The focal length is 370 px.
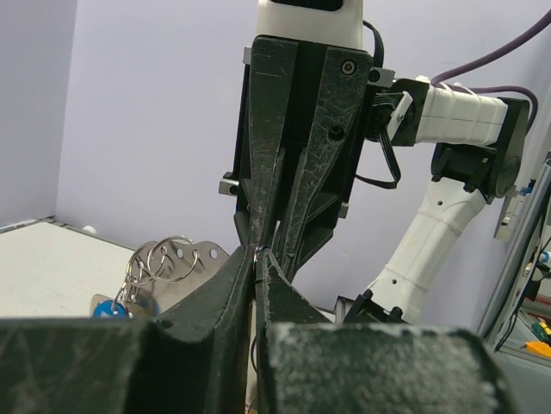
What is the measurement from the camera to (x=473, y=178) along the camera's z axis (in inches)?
18.68

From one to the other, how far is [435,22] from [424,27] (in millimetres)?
21

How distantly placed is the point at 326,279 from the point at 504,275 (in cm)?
34.7

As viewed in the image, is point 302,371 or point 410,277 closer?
point 302,371

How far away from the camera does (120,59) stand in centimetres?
83.1

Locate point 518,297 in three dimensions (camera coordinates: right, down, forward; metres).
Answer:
(0.461, 0.171, 0.707)

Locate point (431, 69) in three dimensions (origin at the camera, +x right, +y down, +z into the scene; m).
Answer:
(0.310, -0.273, 0.745)

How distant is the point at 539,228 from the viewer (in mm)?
679

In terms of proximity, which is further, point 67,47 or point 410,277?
point 67,47

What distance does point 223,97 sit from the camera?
2.621 ft

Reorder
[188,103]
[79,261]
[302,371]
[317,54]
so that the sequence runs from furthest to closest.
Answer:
[188,103] → [79,261] → [317,54] → [302,371]

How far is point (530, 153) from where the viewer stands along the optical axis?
0.725 m

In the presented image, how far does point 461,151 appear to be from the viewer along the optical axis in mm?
487

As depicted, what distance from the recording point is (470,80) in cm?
74.2

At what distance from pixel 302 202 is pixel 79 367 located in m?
0.139

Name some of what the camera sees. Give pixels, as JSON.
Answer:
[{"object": "blue tag", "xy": [106, 306]}]

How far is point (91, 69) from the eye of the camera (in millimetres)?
849

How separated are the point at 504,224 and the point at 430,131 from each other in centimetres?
49.8
